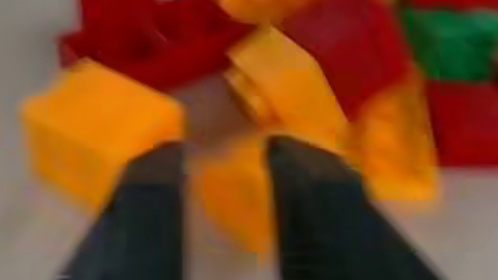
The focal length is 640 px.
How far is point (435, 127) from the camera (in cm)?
21.4
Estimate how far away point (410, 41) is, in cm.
23.5
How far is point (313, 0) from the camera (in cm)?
23.4
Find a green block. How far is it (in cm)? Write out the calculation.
Position in the image: (458, 41)
Edges: (453, 80), (455, 10)
Size in pixels = √((455 - 453)² + (80 - 10)²) = 70 px
Physical size ≈ 2.6 cm
Distance = focal length · physical size / size in pixels = 640 · 2.6 / 70 = 23.8 cm
